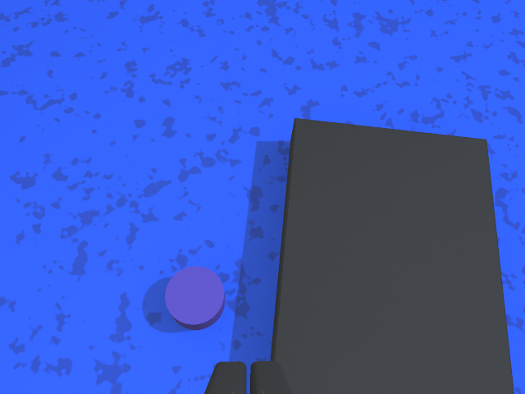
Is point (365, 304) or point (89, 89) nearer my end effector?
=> Point (365, 304)
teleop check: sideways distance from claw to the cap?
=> 2.3cm to the left
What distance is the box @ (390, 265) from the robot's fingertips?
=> 11.2cm
